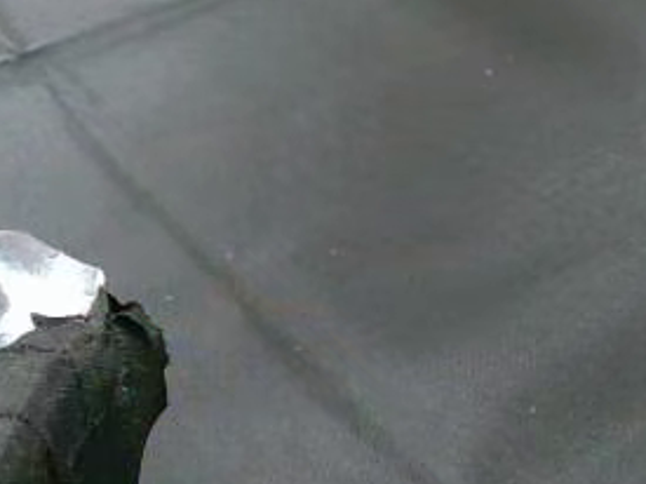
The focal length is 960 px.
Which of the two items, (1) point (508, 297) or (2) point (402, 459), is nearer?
(2) point (402, 459)

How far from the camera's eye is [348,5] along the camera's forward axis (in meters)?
0.286

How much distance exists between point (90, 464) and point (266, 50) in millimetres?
197

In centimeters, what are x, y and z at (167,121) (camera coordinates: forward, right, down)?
(24.8, -3.9, -3.1)

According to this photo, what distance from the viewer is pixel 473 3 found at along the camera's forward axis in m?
0.280

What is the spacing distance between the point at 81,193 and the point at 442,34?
0.359 ft

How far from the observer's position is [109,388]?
0.094m

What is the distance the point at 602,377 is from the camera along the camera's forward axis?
0.556 ft

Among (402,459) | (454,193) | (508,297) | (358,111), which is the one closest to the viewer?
(402,459)

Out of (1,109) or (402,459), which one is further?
(1,109)

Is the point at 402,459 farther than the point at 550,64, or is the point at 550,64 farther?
the point at 550,64

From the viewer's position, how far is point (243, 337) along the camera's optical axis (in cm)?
18.8

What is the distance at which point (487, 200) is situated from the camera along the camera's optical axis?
0.211 meters

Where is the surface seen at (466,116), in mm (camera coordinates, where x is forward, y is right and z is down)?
(236, 36, -31)

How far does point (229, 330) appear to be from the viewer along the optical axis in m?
0.190

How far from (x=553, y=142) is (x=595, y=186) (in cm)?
2.0

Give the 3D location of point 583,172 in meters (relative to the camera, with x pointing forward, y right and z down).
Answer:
(0.214, 0.059, -0.016)

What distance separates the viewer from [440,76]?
252mm

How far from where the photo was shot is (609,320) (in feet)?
0.589

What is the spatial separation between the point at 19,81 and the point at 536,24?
0.475 feet

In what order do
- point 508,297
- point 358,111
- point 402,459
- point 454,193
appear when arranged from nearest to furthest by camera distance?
point 402,459 → point 508,297 → point 454,193 → point 358,111

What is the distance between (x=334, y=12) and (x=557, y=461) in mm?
168

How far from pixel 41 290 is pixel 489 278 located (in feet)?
0.303
